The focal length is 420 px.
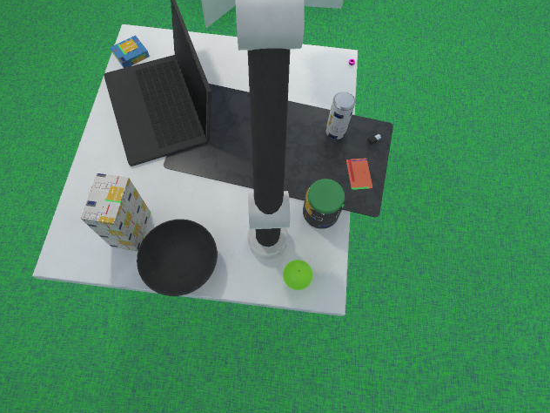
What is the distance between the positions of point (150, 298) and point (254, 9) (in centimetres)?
148.2

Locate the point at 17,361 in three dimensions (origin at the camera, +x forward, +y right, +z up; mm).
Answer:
(1618, -1003, -602)

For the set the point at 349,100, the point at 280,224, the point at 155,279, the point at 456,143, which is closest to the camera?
the point at 280,224

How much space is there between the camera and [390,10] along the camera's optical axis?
242.8 cm

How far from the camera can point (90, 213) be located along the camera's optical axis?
2.615 feet

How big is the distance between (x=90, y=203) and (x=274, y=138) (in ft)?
1.352

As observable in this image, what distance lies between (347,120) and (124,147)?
56.1 cm

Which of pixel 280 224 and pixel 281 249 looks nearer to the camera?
pixel 280 224

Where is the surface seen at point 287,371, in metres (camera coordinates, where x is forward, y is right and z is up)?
(1.631, 0.049, -0.648)

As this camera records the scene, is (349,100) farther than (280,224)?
Yes

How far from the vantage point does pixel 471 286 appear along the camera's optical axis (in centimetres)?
178.7

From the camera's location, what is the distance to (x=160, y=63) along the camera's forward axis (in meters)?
1.158

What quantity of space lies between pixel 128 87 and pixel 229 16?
146.8cm

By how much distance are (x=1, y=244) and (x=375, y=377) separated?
167.2 centimetres

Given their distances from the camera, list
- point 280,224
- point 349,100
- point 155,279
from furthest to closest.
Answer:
point 349,100, point 155,279, point 280,224

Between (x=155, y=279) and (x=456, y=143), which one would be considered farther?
(x=456, y=143)

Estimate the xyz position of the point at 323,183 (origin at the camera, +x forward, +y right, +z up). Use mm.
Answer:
(922, 107, 51)

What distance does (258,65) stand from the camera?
52.9 centimetres

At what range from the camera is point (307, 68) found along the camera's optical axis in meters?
1.184

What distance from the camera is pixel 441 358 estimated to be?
1.666 meters

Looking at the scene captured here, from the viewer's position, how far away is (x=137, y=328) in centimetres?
167.9

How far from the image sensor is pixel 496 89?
2.217 metres

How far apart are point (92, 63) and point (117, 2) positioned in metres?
0.456
